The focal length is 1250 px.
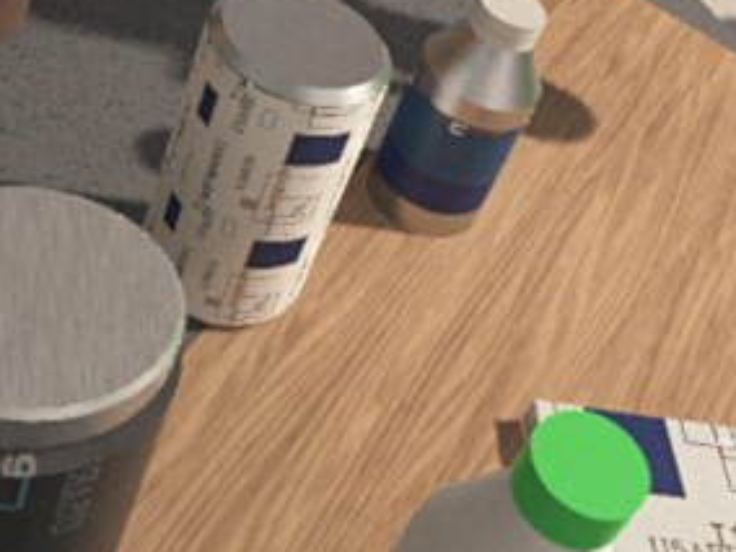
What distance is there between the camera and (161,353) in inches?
13.41

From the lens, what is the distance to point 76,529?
36.0cm

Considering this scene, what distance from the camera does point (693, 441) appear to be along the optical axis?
0.517 metres

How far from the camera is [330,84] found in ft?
1.386

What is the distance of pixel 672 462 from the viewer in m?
0.506

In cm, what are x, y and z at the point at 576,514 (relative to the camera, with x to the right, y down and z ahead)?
(4.7, 5.2, 28.0)

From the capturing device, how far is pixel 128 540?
0.429 metres

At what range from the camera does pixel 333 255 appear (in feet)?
1.793

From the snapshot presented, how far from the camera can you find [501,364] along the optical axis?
53.3 cm

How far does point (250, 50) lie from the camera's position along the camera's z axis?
0.421m

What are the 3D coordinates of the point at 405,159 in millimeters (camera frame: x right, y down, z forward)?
(17, -51, 551)

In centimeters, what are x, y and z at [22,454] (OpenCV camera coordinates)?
(-8.3, 4.3, 32.8)
